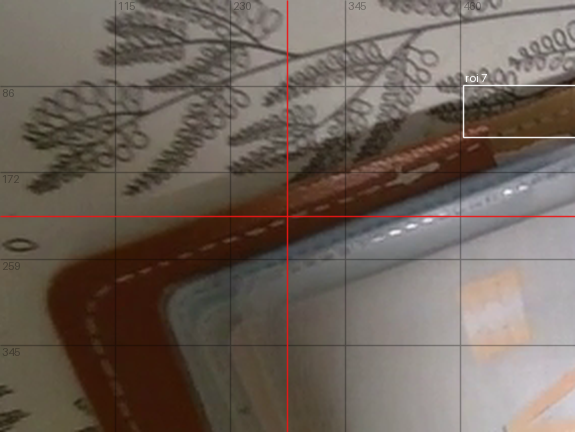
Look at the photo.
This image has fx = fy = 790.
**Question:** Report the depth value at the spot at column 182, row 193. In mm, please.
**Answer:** 97 mm

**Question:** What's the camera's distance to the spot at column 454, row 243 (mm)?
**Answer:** 96 mm

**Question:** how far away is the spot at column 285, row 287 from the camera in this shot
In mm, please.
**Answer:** 95 mm

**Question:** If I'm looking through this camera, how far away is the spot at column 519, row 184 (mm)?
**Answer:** 96 mm

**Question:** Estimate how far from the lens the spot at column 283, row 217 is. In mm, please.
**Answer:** 97 mm

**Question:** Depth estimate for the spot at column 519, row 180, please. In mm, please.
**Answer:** 96 mm

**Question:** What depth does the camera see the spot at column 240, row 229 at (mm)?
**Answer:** 97 mm

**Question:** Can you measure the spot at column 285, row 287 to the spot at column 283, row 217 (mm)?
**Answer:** 9 mm

